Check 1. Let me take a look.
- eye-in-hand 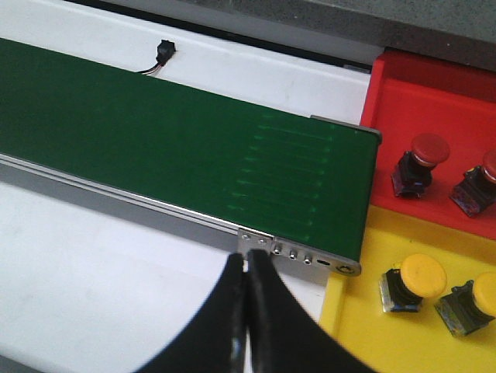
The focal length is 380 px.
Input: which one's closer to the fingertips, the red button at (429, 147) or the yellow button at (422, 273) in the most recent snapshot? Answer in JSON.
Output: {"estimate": "yellow button"}
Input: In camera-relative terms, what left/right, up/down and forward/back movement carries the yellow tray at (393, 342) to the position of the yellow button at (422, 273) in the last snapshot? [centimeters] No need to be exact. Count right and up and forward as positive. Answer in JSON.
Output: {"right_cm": 1, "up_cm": 7, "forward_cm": -4}
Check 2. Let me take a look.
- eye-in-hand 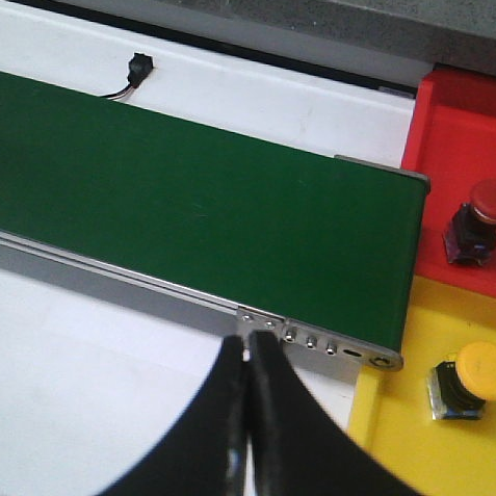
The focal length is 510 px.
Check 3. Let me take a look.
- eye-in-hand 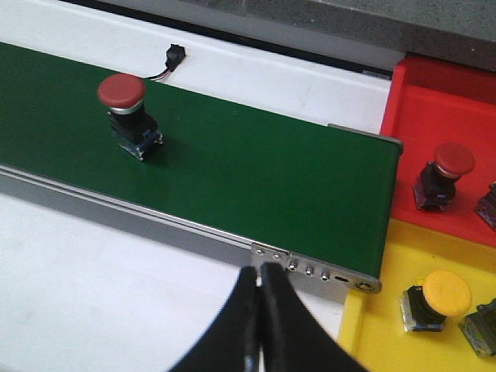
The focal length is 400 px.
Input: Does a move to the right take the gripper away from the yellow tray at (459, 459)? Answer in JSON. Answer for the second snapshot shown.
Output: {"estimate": false}
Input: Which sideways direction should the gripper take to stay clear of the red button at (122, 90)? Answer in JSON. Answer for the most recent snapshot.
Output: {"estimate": "right"}
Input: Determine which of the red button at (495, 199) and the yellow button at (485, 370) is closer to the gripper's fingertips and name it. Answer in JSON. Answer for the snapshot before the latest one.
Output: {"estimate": "yellow button"}
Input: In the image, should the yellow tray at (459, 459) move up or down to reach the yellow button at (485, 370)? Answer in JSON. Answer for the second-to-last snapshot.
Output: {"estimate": "up"}
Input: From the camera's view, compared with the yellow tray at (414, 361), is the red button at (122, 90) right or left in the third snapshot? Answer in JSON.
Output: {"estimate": "left"}
